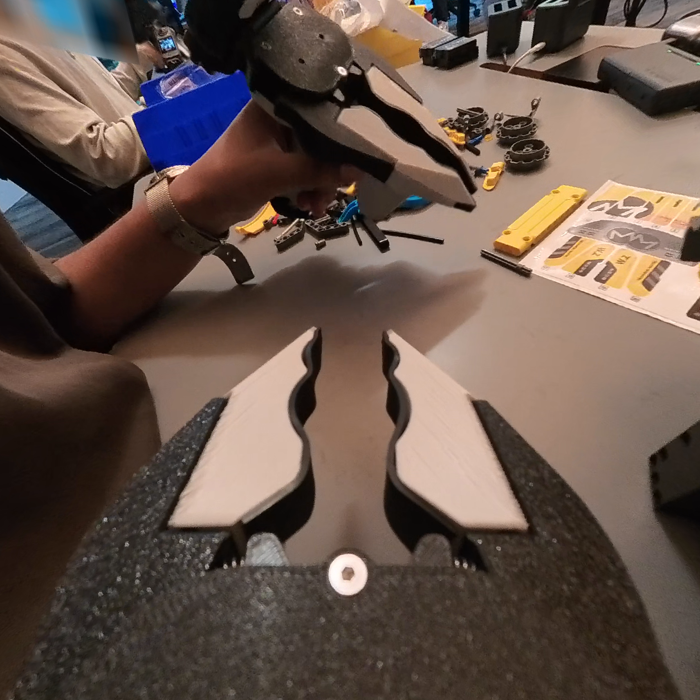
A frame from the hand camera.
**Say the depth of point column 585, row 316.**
Around 20.3 cm.

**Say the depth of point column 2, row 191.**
Around 337.6 cm.

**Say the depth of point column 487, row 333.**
Around 21.4 cm.

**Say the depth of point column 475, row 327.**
Around 21.9 cm.

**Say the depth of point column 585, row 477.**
Around 14.8 cm.

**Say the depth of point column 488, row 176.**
Around 31.8 cm.

